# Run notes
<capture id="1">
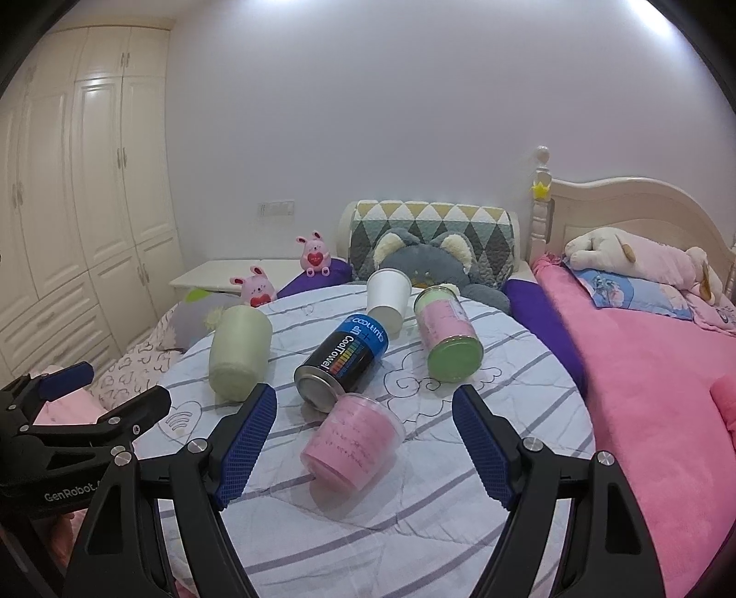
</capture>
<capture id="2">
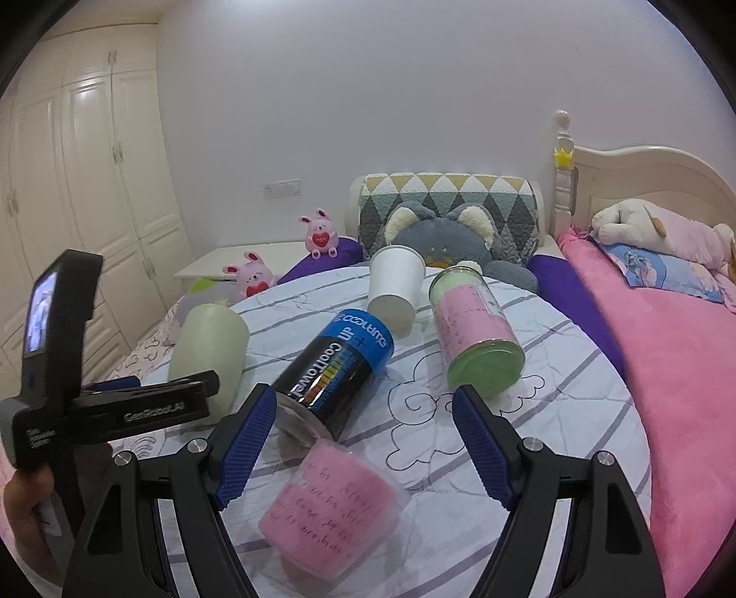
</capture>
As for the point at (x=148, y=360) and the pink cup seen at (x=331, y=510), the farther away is the point at (x=148, y=360).
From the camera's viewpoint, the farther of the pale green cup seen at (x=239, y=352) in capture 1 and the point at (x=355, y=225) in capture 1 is the point at (x=355, y=225) in capture 1.
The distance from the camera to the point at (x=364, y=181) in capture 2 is 1.05 m.
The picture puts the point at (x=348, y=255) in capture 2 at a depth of 0.96 m.
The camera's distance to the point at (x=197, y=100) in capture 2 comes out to 1.08 m.
